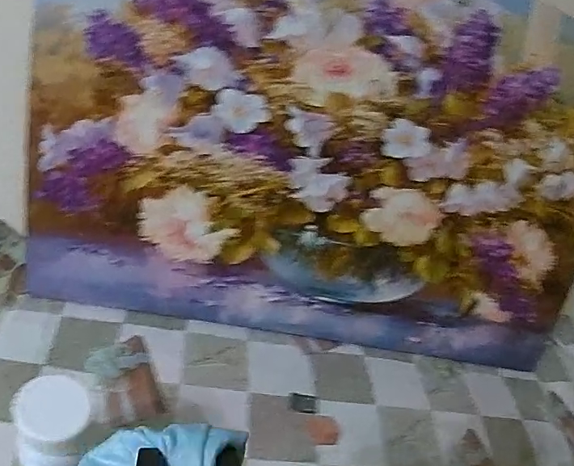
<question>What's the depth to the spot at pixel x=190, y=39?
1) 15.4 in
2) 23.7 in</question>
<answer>1</answer>
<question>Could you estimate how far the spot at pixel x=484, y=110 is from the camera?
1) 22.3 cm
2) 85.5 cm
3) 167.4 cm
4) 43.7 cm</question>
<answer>4</answer>
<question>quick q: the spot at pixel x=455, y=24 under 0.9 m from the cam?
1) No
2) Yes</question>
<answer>2</answer>
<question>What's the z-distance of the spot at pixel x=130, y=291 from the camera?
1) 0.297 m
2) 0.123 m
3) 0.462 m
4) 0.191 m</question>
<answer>3</answer>
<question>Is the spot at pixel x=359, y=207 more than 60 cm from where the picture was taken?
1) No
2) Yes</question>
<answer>1</answer>
